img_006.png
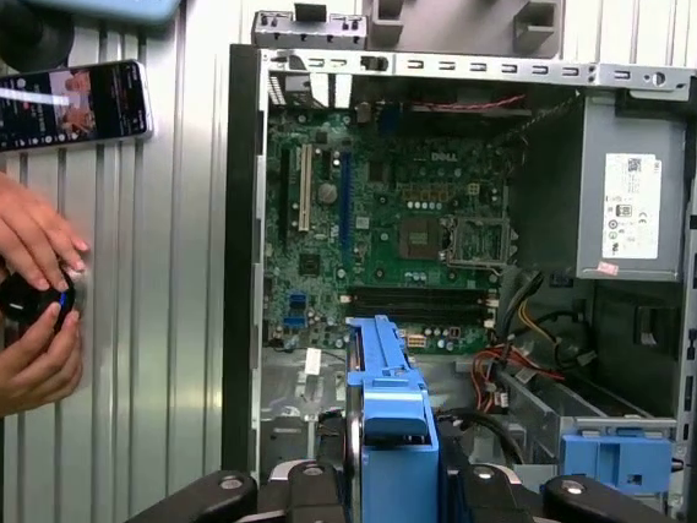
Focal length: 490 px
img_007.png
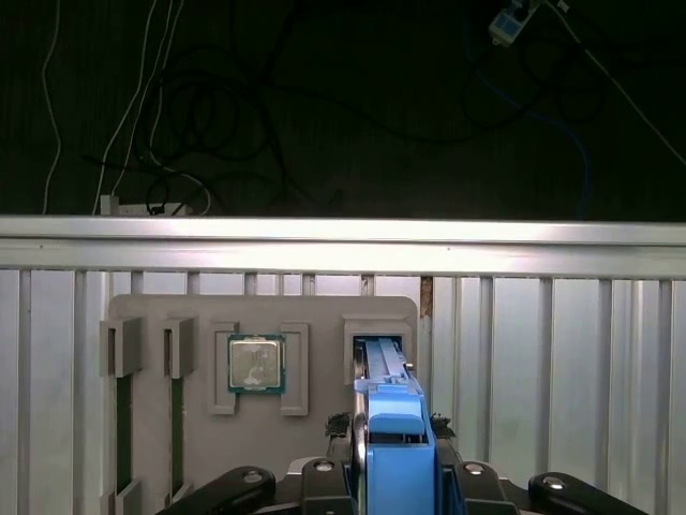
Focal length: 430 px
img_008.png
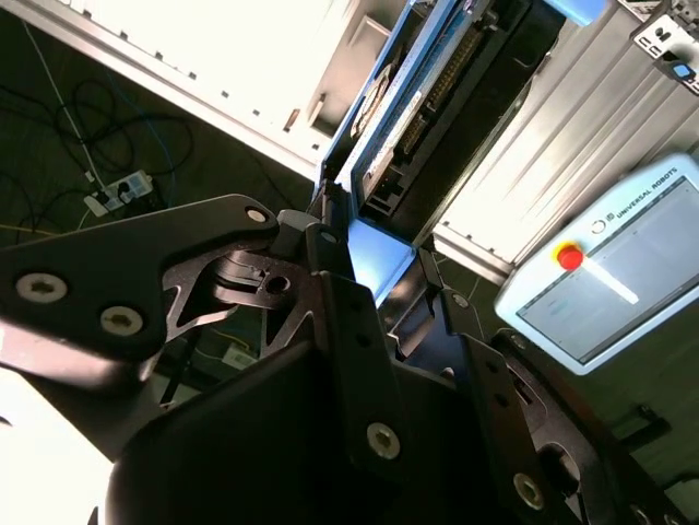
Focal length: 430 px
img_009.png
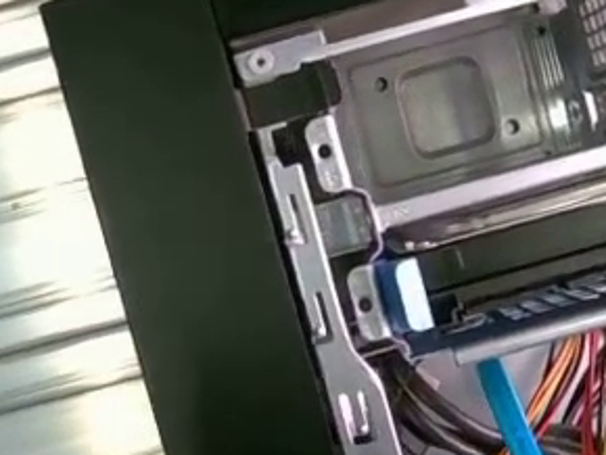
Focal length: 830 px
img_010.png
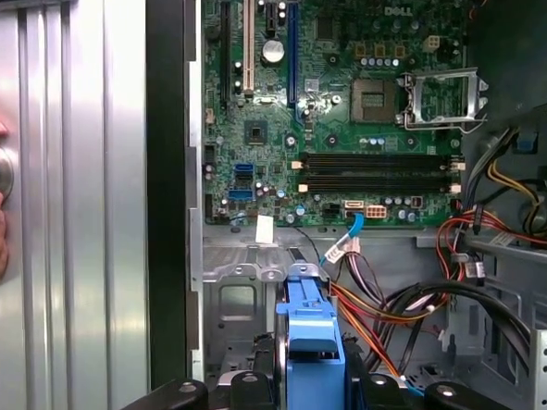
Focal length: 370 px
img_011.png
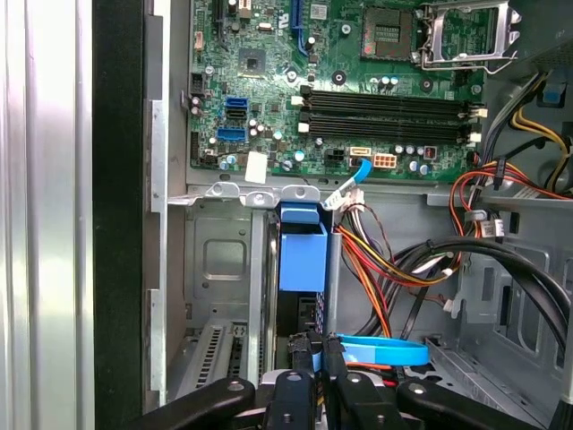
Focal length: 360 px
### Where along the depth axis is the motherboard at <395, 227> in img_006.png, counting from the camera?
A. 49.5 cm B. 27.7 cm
A. 49.5 cm

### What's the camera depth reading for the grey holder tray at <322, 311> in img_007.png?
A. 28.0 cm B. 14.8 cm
A. 28.0 cm

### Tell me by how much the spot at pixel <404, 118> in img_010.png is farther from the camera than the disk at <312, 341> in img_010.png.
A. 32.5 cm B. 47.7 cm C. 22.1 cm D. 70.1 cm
C. 22.1 cm

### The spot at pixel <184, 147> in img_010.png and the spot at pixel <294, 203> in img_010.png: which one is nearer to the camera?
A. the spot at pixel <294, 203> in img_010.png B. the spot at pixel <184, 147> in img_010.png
B. the spot at pixel <184, 147> in img_010.png

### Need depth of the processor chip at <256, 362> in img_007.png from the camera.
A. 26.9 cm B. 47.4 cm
A. 26.9 cm

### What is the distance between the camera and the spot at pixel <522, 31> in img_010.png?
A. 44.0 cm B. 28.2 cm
B. 28.2 cm

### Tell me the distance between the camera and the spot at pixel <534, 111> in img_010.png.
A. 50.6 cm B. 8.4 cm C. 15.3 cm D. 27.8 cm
D. 27.8 cm

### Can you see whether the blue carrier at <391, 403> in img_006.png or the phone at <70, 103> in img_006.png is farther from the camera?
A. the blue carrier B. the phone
B. the phone

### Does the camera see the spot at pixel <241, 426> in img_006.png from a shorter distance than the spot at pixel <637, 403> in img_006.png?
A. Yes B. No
A. Yes

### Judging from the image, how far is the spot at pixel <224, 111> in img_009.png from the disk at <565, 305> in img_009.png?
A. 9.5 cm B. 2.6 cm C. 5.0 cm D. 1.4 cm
A. 9.5 cm

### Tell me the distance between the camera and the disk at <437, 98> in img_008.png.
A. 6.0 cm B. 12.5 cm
B. 12.5 cm

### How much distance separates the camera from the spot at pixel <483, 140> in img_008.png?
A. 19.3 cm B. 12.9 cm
B. 12.9 cm

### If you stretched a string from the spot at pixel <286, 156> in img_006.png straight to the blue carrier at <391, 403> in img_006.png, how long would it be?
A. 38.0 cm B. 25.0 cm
A. 38.0 cm

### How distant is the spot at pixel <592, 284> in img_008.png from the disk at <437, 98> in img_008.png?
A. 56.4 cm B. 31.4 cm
A. 56.4 cm

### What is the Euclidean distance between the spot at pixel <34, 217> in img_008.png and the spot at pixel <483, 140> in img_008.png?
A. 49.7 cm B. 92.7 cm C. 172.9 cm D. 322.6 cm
C. 172.9 cm

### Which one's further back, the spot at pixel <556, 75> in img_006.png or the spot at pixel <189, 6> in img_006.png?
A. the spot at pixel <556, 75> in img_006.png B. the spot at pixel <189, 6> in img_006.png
B. the spot at pixel <189, 6> in img_006.png

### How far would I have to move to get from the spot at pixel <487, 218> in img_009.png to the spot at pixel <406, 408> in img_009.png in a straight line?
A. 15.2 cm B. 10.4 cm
B. 10.4 cm

